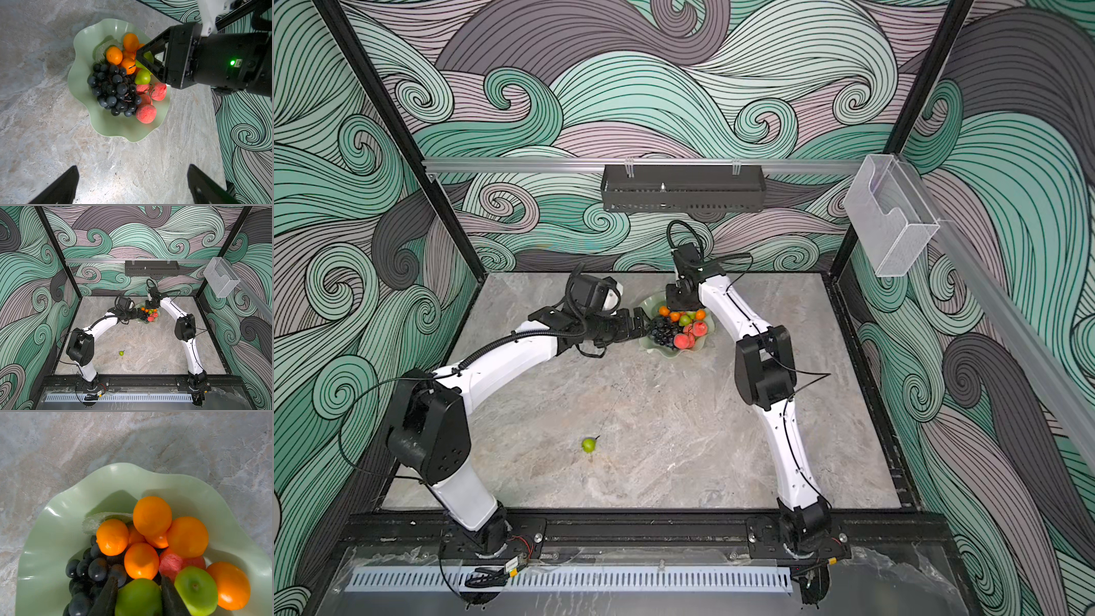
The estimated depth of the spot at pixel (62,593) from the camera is 6.8 inches.
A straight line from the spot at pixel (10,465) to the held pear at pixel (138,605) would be 10.7 inches long.
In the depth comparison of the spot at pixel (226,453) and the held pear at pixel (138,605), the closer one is the held pear at pixel (138,605).
